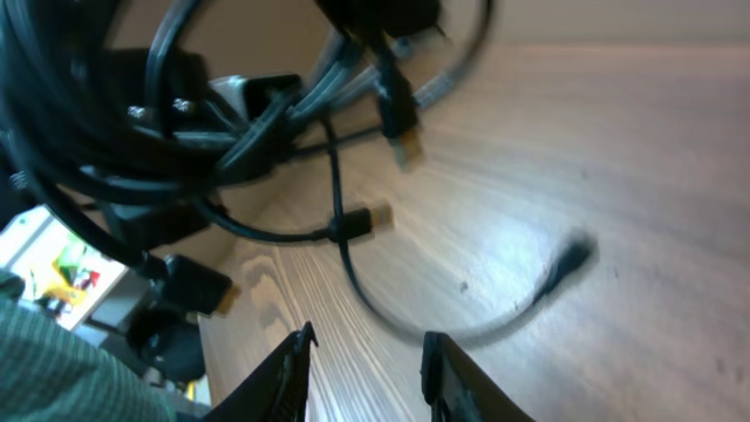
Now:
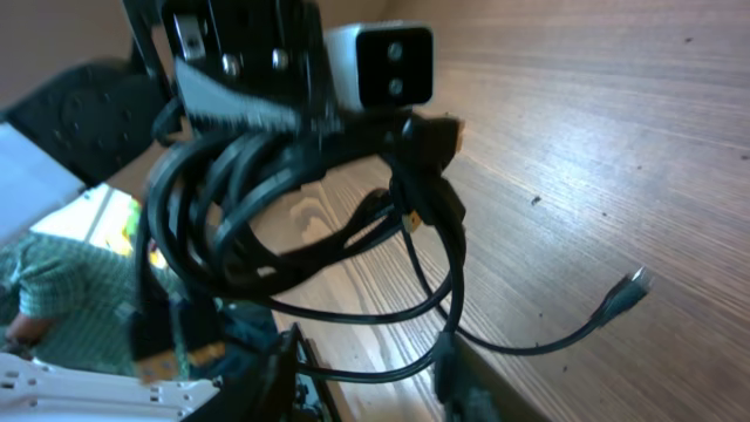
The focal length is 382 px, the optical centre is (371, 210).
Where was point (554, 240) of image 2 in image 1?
[475, 325]
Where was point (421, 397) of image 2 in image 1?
out of view
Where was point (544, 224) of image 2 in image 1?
[468, 310]
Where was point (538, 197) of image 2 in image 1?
[466, 285]
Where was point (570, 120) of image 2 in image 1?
[498, 222]
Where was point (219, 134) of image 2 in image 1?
moved
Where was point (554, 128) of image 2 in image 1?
[485, 227]
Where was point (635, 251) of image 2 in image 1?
[537, 342]
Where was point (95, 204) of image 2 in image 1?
[30, 229]
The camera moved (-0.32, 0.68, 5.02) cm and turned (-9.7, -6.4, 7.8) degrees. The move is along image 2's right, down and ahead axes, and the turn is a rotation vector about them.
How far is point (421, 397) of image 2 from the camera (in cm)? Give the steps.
In image 1: out of view, so can't triangulate
Depth: about 40.1 cm
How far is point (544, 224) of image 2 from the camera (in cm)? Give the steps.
In image 1: (468, 310)
Lens distortion: small
Without the rotation = (468, 310) rotated by (9.7, 6.4, -7.8) degrees = (520, 229)
Parallax in x = 520 - 544 = -24 px
Pixels from centre = 520 - 371 = 149 px
Depth = (focal length * move right - pixels from centre * move ahead) / parallax = (382 * (-0.32) - 149 * 5.02) / (-24) = (-122.24 - 747.98) / (-24) = -870.22 / (-24) = 36.3 cm
